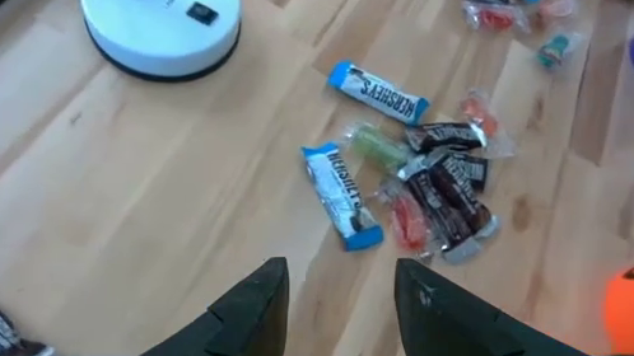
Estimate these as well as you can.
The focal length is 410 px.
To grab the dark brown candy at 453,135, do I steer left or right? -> right
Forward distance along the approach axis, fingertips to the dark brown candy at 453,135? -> 27.8 cm
